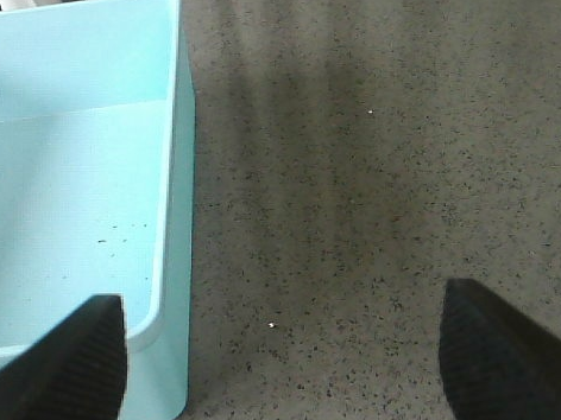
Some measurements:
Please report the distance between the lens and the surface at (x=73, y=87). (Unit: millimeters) 515 mm
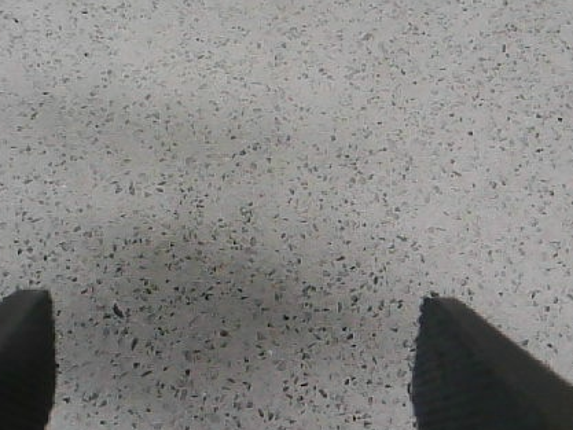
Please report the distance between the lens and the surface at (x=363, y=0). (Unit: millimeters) 320 mm
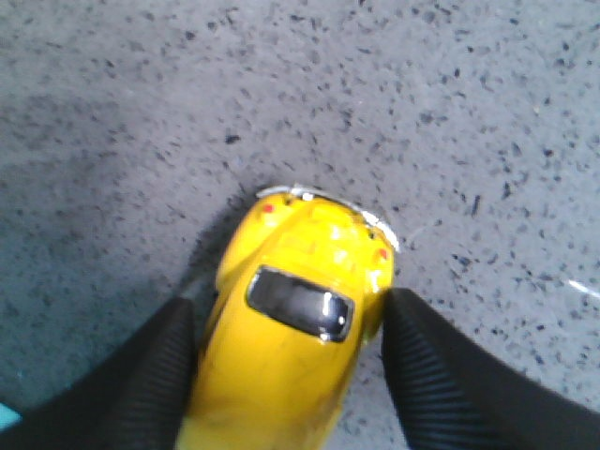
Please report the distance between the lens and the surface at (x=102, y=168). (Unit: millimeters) 147 mm
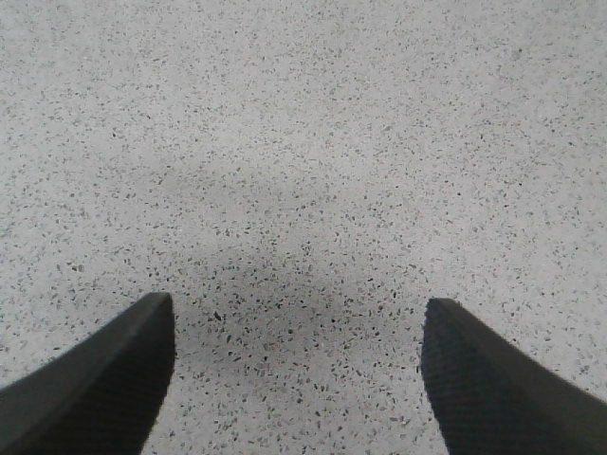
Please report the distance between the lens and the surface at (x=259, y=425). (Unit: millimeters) 228 mm
